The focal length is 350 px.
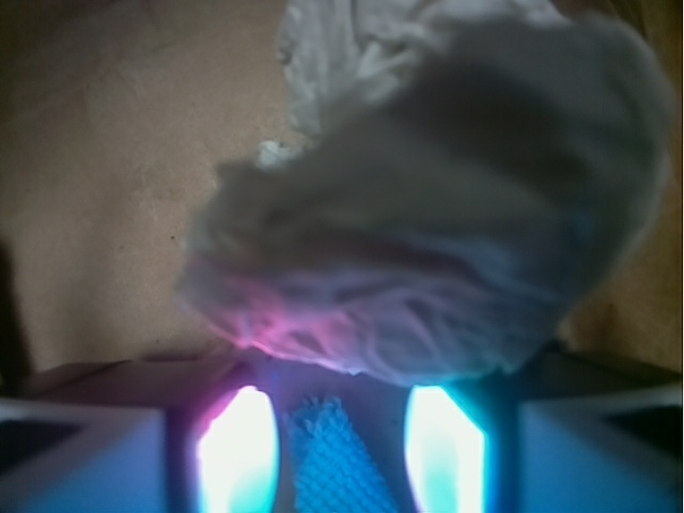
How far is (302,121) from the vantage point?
0.070 meters

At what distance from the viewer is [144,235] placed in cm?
7.0

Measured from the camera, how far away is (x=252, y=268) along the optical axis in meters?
0.069

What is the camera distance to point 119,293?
70 millimetres

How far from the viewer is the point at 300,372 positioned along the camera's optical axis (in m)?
0.074

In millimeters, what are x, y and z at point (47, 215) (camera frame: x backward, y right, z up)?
(-68, -56, 9)

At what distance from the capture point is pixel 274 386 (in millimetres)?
74

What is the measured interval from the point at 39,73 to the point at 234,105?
0.041 metres

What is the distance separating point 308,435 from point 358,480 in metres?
0.015

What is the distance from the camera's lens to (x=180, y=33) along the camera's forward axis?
67mm

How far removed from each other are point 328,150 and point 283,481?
70mm

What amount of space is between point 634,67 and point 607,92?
0.039ft

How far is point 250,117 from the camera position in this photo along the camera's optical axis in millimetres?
70

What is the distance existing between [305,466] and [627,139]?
0.334 ft

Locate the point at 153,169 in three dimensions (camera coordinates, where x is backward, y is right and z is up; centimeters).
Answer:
(-6.9, -3.4, 1.8)

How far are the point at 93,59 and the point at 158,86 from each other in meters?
0.014

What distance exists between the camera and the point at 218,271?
7.1 cm

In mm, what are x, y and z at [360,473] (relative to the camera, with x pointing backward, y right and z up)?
(-74, 8, -46)
